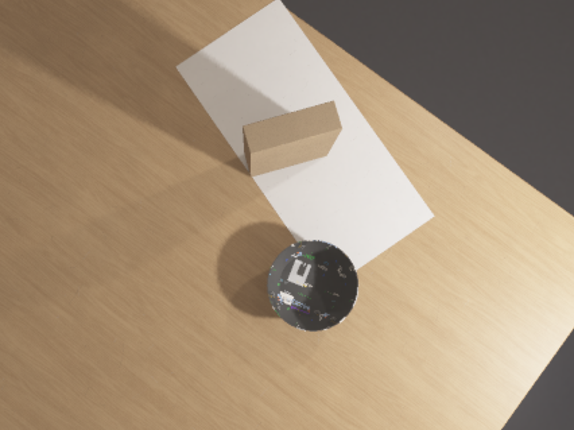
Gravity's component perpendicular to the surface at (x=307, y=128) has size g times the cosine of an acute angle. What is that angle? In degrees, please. 1
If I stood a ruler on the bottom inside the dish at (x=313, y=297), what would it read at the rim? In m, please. 0.044
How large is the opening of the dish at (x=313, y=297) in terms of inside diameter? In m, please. 0.140
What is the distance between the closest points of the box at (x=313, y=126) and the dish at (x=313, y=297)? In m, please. 0.126
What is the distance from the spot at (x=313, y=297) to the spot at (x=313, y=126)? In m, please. 0.300
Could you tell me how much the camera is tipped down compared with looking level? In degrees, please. 83
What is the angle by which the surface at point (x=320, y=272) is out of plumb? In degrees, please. 90
